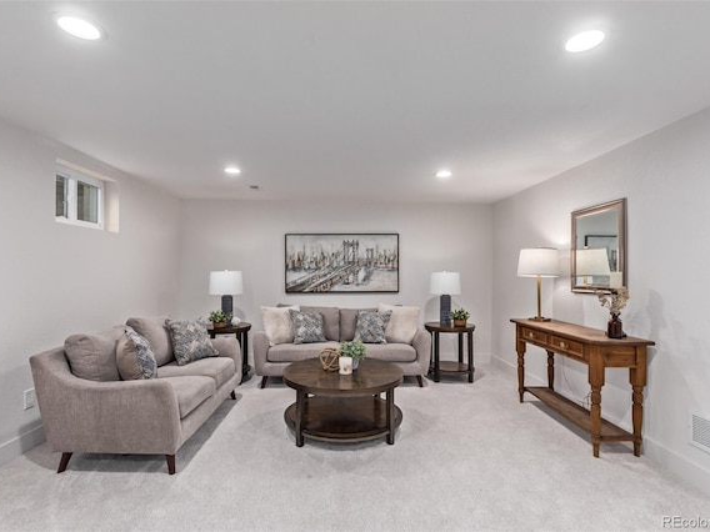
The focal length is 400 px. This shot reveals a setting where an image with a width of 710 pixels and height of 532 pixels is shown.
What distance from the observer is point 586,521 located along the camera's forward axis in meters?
2.14

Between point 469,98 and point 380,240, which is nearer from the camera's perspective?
point 469,98

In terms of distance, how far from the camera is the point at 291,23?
1.63 metres

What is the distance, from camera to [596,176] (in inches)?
141

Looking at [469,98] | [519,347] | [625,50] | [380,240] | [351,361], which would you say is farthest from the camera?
[380,240]

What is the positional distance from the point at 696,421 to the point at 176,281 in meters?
5.56

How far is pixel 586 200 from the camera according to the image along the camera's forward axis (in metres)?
3.70

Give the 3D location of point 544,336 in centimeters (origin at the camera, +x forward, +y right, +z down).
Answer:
(361, 170, 63)

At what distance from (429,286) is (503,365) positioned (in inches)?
56.2

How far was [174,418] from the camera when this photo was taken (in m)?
2.50

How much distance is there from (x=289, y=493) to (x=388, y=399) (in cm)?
105

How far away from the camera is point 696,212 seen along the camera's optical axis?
8.60 ft

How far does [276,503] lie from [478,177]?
11.6ft

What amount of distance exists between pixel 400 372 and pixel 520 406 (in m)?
1.43

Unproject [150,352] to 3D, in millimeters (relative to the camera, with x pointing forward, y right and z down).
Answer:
(2950, -1550, 658)

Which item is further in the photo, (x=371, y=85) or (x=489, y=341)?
(x=489, y=341)

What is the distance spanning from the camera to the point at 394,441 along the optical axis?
10.0 ft

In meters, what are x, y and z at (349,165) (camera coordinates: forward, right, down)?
(3.81, -0.06, -0.97)

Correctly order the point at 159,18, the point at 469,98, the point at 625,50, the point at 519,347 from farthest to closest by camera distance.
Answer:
1. the point at 519,347
2. the point at 469,98
3. the point at 625,50
4. the point at 159,18

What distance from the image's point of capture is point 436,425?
135 inches

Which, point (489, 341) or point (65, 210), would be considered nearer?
point (65, 210)

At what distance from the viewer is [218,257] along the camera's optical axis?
221 inches

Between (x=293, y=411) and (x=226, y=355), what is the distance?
1027 mm
